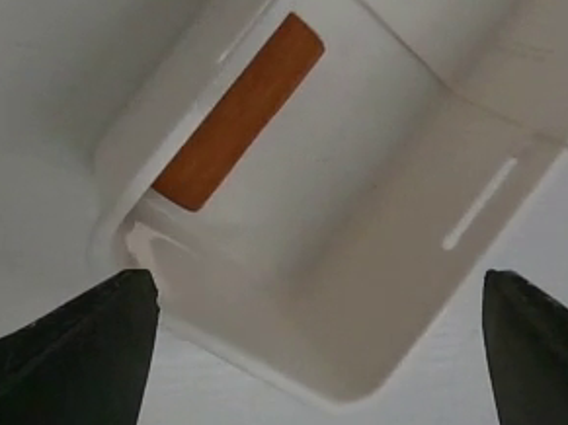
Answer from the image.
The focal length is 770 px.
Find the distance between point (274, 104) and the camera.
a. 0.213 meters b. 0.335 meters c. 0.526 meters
a.

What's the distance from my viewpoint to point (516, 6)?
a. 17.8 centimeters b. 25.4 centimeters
b.

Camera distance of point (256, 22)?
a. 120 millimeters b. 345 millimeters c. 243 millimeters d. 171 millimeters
d.

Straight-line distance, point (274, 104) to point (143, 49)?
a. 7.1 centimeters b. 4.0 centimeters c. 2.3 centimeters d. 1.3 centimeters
b.

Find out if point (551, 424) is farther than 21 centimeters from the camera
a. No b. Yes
a.

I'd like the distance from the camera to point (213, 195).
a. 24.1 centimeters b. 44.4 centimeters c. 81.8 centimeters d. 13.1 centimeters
a.

